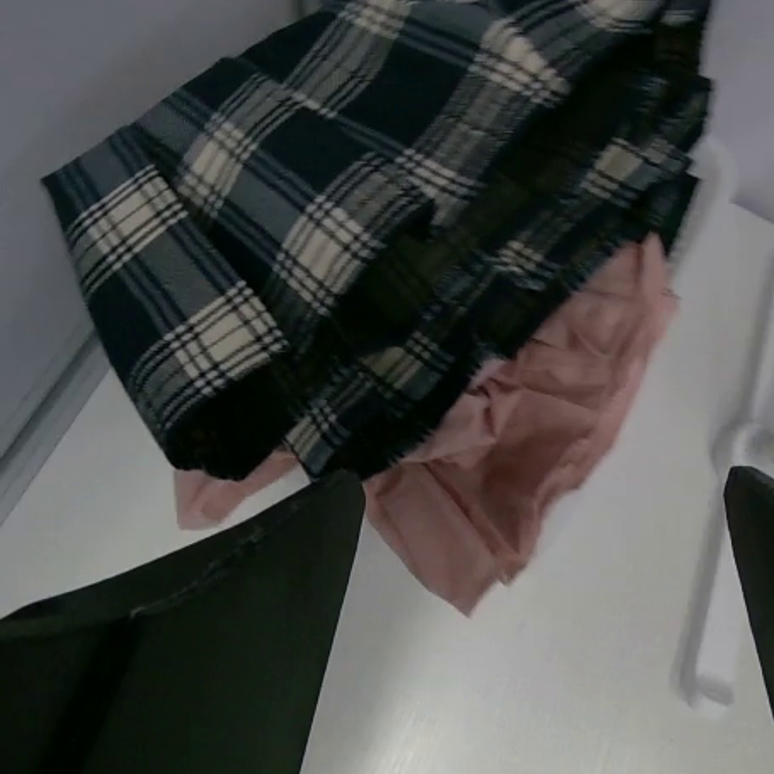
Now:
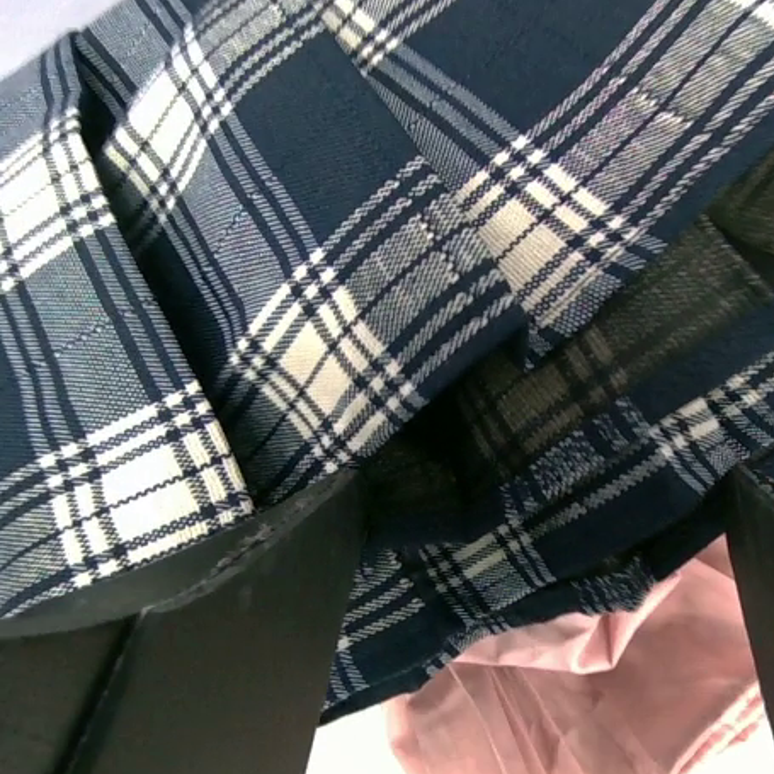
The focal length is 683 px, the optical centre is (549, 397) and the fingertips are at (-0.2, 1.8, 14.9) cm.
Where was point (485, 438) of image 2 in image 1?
[407, 287]
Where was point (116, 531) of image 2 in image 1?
[212, 358]
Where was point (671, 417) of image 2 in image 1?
[501, 253]
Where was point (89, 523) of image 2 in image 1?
[198, 357]
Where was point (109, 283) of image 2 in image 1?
[189, 244]
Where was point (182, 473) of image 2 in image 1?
[242, 324]
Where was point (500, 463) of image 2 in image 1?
[416, 296]
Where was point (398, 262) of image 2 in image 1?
[369, 191]
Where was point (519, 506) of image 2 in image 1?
[430, 310]
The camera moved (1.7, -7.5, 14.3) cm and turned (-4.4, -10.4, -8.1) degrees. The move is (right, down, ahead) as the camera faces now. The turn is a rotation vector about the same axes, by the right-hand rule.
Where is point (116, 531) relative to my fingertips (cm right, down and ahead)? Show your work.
In image 1: (212, 358)
Lens distortion: small
Corrected for the turn = (212, 358) rotated by (4.4, 10.4, 8.1) degrees = (364, 273)
Parallax in y = 273 - 531 = -258 px
Pixels from centre = 273 - 397 = -124 px
Depth = (focal length * move down - pixels from centre * move ahead) / parallax = (683 * (-7.5) - (-124) * 14.3) / (-258) = (-5122.5 - (-1773.2)) / (-258) = -3349.3 / (-258) = 13.0 cm
Right of the camera = (x - centre x) * depth / focal length = (116 - 549) * 13.0 / 683 = -8.2 cm
Down from the camera = (y - centre y) * depth / focal length = (531 - 397) * 13.0 / 683 = 2.6 cm
From the fingertips = (right, down, depth) - fingertips = (-8.2, 2.6, 13.0) - (-0.2, 1.8, 14.9) = (-8.0, 0.8, -1.9) cm
Would the fingertips close on that exact spot? no
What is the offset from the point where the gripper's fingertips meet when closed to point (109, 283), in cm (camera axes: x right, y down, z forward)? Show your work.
In image 1: (189, 244)
Lens distortion: small
Corrected for the turn = (189, 244) rotated by (4.4, 10.4, 8.1) degrees = (355, 162)
Parallax in x = 355 - 109 = 246 px
Pixels from centre = 355 - 549 = -194 px
Depth = (focal length * move right - pixels from centre * move ahead) / parallax = (683 * 1.7 - (-194) * 14.3) / 246 = (1161.1 - (-2774.2)) / 246 = 3935.3 / 246 = 16.0 cm
Right of the camera = (x - centre x) * depth / focal length = (109 - 549) * 16.0 / 683 = -10.3 cm
Down from the camera = (y - centre y) * depth / focal length = (283 - 397) * 16.0 / 683 = -2.7 cm
From the fingertips = (right, down, depth) - fingertips = (-10.3, -2.7, 16.0) - (-0.2, 1.8, 14.9) = (-10.1, -4.5, 1.1) cm
Would the fingertips close on that exact spot? no
